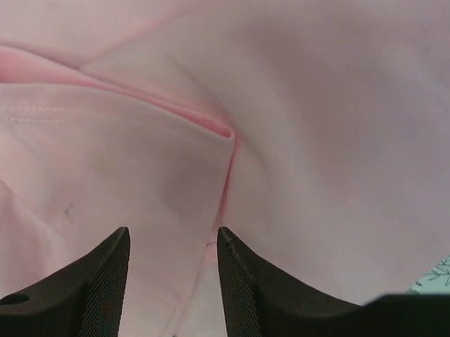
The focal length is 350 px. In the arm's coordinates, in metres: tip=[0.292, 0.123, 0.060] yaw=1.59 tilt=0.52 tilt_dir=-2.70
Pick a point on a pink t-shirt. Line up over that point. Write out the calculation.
Pink t-shirt: at (278, 107)
Where the gripper would land: (193, 191)
Gap right in the image ~ 0.040 m
Gap up in the image ~ 0.048 m
Image right, in the arm's axes = (cos(yaw), sin(yaw)) = (cos(1.59), sin(1.59)) = (-0.019, 1.000)
Image up, in the arm's axes = (-sin(yaw), cos(yaw)) = (-1.000, -0.019)
Move = gap right * image right + gap up * image up = 0.040 * (-0.019, 1.000) + 0.048 * (-1.000, -0.019) = (-0.049, 0.039) m
Goal = tip + move = (0.292, 0.123) + (-0.049, 0.039) = (0.243, 0.162) m
Distance to move = sqrt((-0.049)**2 + 0.039**2) = 0.063 m
Already lined up (within 0.02 m)? 0.063 >= 0.02, so no
